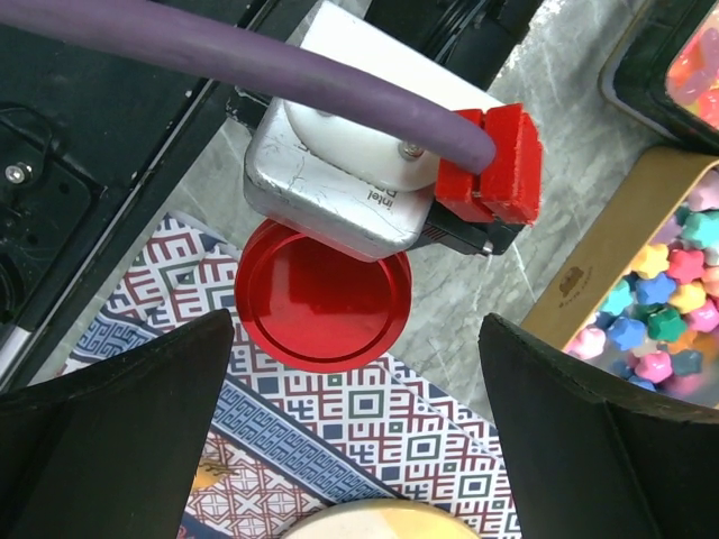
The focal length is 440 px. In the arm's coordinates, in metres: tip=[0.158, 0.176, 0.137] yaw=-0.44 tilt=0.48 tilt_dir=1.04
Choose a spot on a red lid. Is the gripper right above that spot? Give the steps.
Red lid: pixel (326, 311)
Where the gripper would land: (352, 310)
Error right in the image ≈ -0.010 m
Error up in the image ≈ 0.000 m
Image right, in the arm's axes = (cos(yaw), sin(yaw)) = (cos(-0.44), sin(-0.44)) = (0.905, -0.426)
Image up, in the arm's axes = (-sin(yaw), cos(yaw)) = (0.426, 0.905)
Move = error right × image right + error up × image up = -0.010 × (0.905, -0.426) + 0.000 × (0.426, 0.905) = (-0.009, 0.004) m
New position = tip + move = (0.158, 0.176) + (-0.009, 0.004) = (0.149, 0.180) m
Length of the move = √((-0.009)² + 0.004²) = 0.010 m
Lined up (within 0.02 m)? 0.010 < 0.02, so yes
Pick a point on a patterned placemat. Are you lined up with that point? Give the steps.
Patterned placemat: pixel (308, 442)
Where the gripper would land: (352, 310)
Error right in the image ≈ -0.037 m
Error up in the image ≈ -0.177 m
Image right, in the arm's axes = (cos(yaw), sin(yaw)) = (cos(-0.44), sin(-0.44)) = (0.905, -0.426)
Image up, in the arm's axes = (-sin(yaw), cos(yaw)) = (0.426, 0.905)
Move = error right × image right + error up × image up = -0.037 × (0.905, -0.426) + (-0.177) × (0.426, 0.905) = (-0.109, -0.144) m
New position = tip + move = (0.158, 0.176) + (-0.109, -0.144) = (0.049, 0.032) m
Length of the move = √((-0.109)² + (-0.144)²) = 0.181 m
Lined up (within 0.02 m)? 0.181 ≥ 0.02, so no
